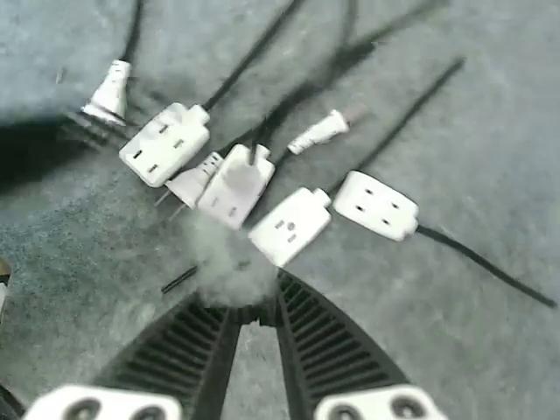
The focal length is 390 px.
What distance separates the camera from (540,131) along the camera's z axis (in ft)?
0.95

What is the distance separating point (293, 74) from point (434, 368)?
228 mm

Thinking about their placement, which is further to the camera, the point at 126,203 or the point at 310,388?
the point at 126,203

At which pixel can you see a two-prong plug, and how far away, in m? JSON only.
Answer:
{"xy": [187, 189], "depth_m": 0.249}

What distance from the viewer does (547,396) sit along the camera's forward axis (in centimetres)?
29.3

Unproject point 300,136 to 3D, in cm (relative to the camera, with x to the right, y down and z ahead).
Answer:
(0.8, -4.8, 25.9)

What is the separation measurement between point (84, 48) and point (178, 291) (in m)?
0.17

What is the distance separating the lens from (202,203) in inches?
9.55

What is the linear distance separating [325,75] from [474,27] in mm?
114

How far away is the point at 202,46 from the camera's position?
25.7cm

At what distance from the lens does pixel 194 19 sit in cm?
25.6

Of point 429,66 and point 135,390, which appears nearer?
point 135,390

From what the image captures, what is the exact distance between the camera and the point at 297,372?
0.09 metres

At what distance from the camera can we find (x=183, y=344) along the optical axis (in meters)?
0.09

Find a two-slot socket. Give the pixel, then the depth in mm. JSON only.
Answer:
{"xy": [165, 143], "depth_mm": 237}

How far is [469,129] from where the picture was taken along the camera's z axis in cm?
28.2

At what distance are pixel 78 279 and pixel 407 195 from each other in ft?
0.74

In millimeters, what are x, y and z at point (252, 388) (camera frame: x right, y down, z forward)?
(-24, 121, 268)

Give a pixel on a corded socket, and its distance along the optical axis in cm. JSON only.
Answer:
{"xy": [375, 205], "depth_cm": 25.2}

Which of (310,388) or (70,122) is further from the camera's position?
(70,122)
